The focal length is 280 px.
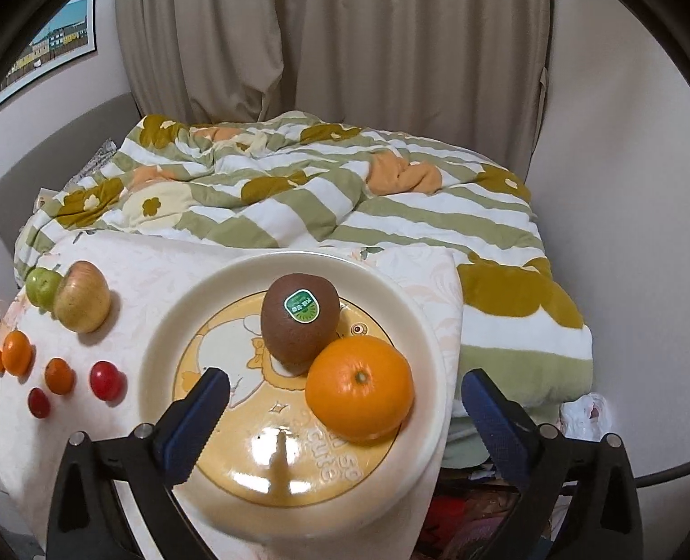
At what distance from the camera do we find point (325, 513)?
0.106m

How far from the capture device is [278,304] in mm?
165

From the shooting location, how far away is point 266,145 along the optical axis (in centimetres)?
90.1

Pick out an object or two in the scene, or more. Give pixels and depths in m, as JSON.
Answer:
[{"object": "cream plate", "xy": [163, 347], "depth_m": 0.165}, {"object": "brown kiwi", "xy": [300, 331], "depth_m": 0.158}]

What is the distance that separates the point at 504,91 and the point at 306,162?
917 mm

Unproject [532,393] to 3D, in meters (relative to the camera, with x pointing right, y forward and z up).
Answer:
(0.256, 0.287, -0.149)

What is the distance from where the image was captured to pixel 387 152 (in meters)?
0.772

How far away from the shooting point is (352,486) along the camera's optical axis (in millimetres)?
123

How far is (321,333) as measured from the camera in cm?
16.2

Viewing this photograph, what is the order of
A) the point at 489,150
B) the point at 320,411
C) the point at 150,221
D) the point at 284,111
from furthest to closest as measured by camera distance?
the point at 284,111
the point at 489,150
the point at 150,221
the point at 320,411

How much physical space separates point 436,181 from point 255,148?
63.6cm

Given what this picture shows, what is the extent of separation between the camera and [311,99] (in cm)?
109.6

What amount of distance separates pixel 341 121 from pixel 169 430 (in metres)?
1.395

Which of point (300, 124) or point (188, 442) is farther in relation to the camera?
point (300, 124)

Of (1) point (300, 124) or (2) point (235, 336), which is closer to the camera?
(2) point (235, 336)

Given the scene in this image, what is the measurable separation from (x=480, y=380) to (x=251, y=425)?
13.7 centimetres

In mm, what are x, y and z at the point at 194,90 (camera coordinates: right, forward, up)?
(-751, 993, 974)

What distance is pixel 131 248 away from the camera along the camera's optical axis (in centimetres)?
27.8
